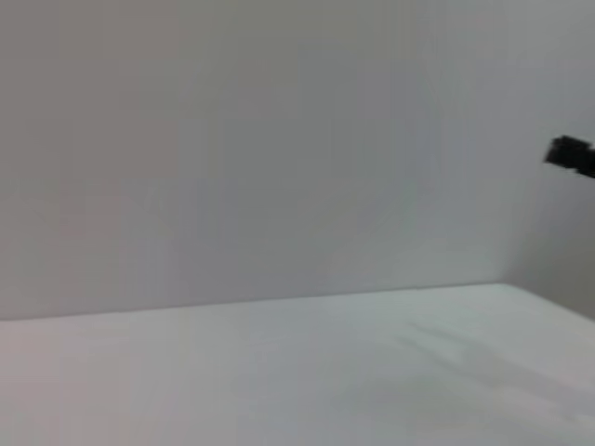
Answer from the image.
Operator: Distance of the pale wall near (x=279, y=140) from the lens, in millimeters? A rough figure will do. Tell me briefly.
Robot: The camera sees the pale wall near (x=279, y=140) at a depth of 427 mm.
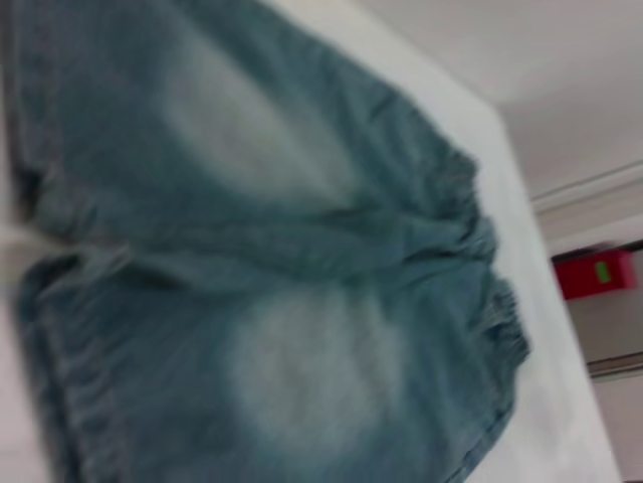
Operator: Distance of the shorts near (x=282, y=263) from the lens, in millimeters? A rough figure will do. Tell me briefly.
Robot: The camera sees the shorts near (x=282, y=263) at a depth of 294 mm.
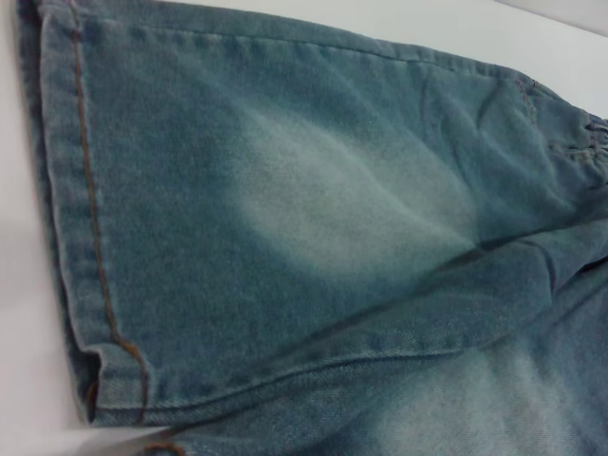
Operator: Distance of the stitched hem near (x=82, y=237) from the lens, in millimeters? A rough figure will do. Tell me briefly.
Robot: The camera sees the stitched hem near (x=82, y=237) at a depth of 205 mm.
